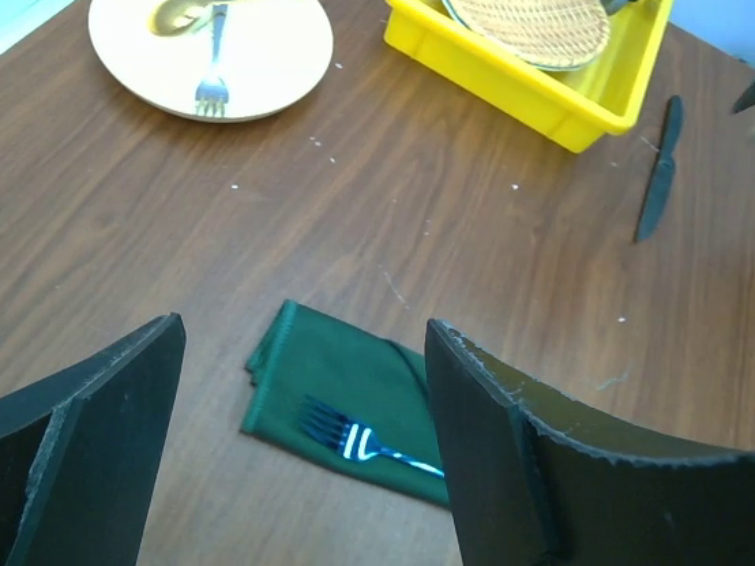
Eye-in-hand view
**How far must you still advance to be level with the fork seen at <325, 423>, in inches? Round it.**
2 in

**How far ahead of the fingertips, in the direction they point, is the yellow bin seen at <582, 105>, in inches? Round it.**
12 in

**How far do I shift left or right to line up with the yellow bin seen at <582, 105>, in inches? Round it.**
right: 9 in

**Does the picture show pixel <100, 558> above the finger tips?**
no

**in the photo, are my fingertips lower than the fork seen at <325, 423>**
no

